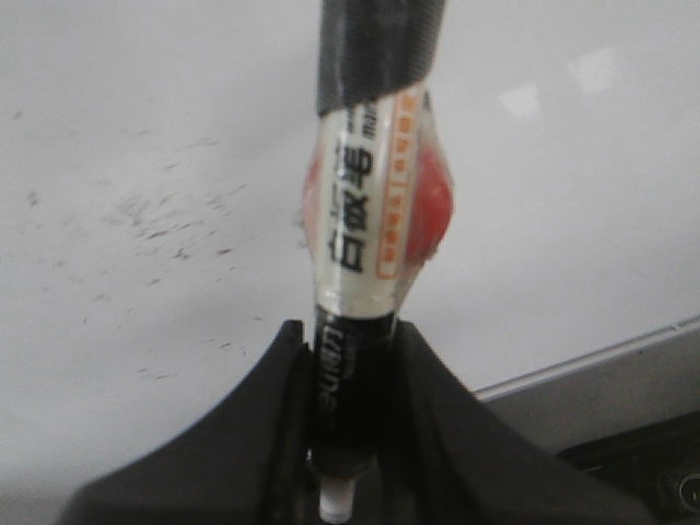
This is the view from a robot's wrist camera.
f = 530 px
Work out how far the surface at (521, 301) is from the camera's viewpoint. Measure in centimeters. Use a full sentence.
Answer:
In camera coordinates, the surface at (521, 301) has a depth of 32.1 cm.
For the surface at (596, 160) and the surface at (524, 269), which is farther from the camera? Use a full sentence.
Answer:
Of the surface at (596, 160) and the surface at (524, 269), the one farther from the camera is the surface at (524, 269).
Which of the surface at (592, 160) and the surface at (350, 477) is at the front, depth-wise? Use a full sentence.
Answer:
Weighing the surface at (592, 160) against the surface at (350, 477) for camera distance, the nearer is the surface at (350, 477).
